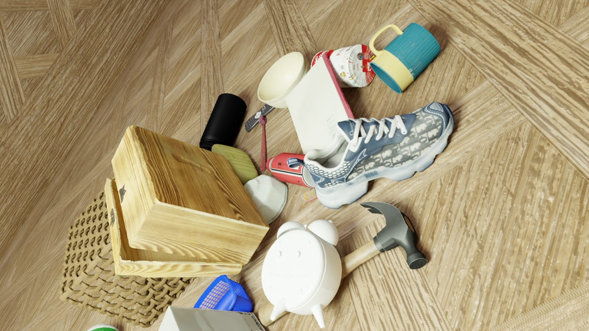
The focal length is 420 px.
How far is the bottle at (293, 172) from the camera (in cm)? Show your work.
Edges: (265, 164), (309, 173)
Actual span ~ 9.1 cm
Span in pixels = sqrt((309 - 265)**2 + (173 - 164)**2) = 45 px
Depth = focal length * actual span / span in pixels = 420 * 9.1 / 45 = 84.9 cm
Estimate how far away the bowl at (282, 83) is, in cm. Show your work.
Edges: (298, 51), (268, 105)
Actual span ~ 15.2 cm
Span in pixels = sqrt((298 - 268)**2 + (105 - 51)**2) = 62 px
Depth = focal length * actual span / span in pixels = 420 * 15.2 / 62 = 103.0 cm
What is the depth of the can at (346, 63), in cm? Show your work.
Edges: (310, 67), (370, 65)
Actual span ~ 12.9 cm
Span in pixels = sqrt((370 - 310)**2 + (67 - 65)**2) = 60 px
Depth = focal length * actual span / span in pixels = 420 * 12.9 / 60 = 90.3 cm
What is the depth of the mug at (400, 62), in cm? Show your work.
Edges: (424, 27), (377, 75)
Actual span ~ 12.6 cm
Span in pixels = sqrt((424 - 377)**2 + (75 - 27)**2) = 67 px
Depth = focal length * actual span / span in pixels = 420 * 12.6 / 67 = 79.0 cm
